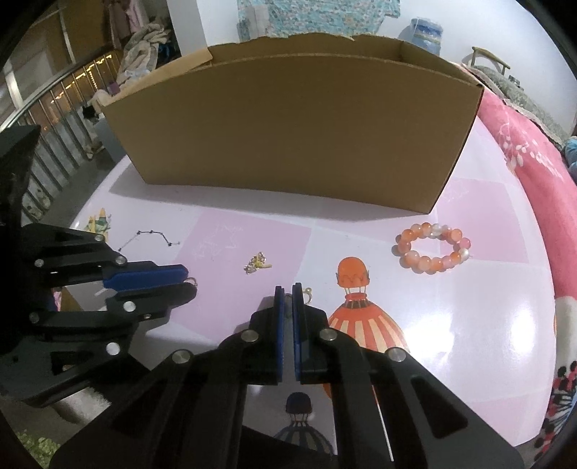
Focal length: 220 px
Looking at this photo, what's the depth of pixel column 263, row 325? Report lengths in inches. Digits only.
3.5

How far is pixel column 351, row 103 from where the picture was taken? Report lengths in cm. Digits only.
9.9

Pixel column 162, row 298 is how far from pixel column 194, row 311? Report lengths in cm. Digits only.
2.7

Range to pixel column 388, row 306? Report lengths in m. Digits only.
0.120

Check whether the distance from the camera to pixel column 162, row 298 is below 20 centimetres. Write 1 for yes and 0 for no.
1

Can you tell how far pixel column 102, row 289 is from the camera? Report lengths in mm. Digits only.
149

